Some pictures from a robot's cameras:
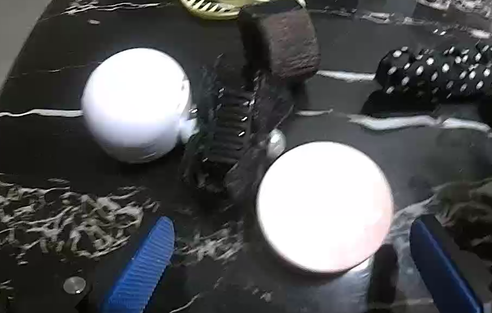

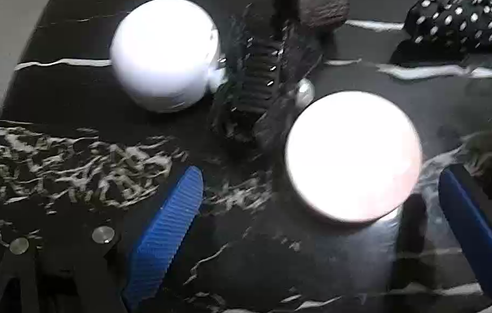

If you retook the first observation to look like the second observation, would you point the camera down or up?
down
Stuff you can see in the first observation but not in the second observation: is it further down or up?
up
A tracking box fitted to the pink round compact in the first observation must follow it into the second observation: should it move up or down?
up
